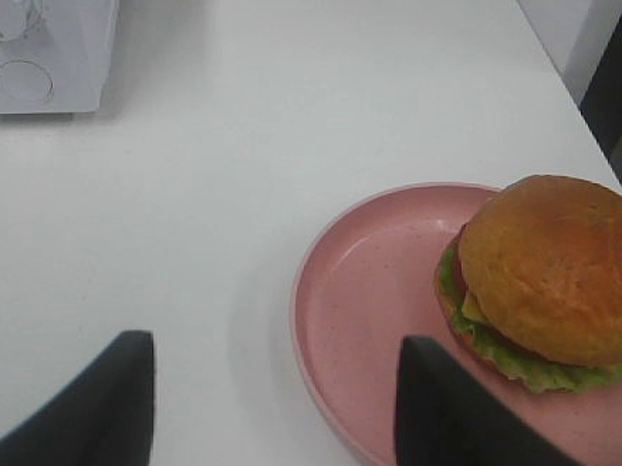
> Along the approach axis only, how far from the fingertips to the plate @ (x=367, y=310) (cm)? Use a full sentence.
The forward offset of the plate @ (x=367, y=310) from the gripper's fingertips along the gripper's pointing direction is 25.8 centimeters.
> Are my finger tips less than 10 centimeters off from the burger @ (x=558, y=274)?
Nope.
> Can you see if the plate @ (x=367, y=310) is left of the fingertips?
Nope.
